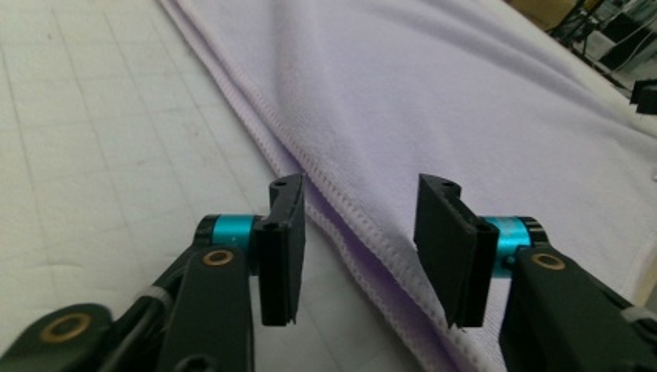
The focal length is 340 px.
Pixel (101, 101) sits one hundred thirty-one millimetres from the camera.
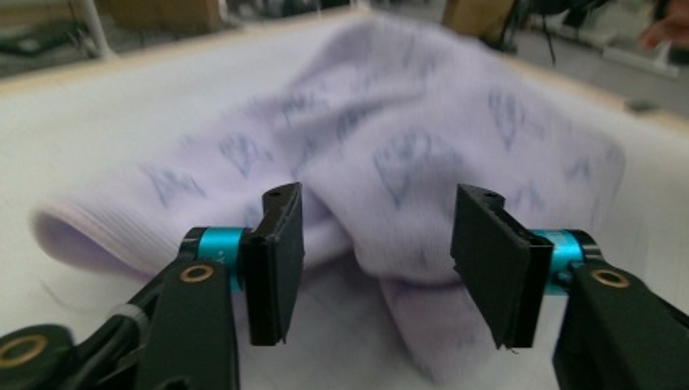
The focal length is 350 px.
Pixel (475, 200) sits ninety-one millimetres from the camera.
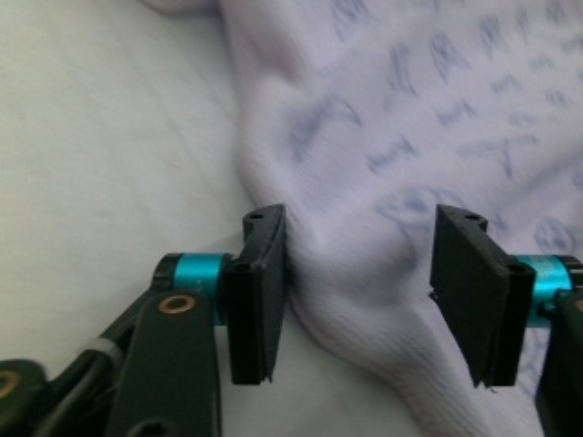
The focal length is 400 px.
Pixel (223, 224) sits one hundred seventeen millimetres from the camera.
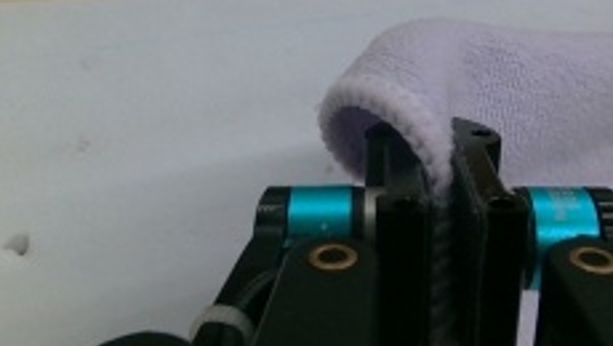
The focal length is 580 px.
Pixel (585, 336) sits sixty-one millimetres from the camera.
